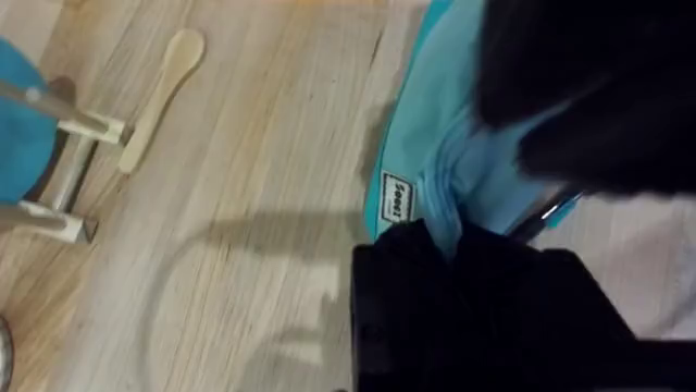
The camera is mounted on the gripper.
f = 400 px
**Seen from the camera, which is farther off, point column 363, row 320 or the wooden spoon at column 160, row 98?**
the wooden spoon at column 160, row 98

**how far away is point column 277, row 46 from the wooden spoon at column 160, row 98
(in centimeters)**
9.0 centimeters

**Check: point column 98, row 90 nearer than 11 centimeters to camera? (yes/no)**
no

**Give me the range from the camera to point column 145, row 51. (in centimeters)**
28.4 centimeters

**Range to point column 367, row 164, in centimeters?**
26.9 centimeters

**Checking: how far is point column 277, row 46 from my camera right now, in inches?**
11.1 inches

